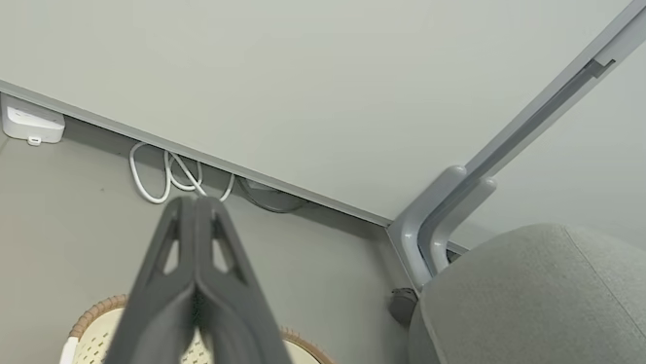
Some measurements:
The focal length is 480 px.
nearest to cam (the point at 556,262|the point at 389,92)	The point at 556,262
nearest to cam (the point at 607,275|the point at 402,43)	The point at 607,275
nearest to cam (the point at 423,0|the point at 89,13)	The point at 89,13
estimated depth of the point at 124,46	63.4 cm
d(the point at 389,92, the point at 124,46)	41.4 cm
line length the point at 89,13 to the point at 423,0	45.8 cm
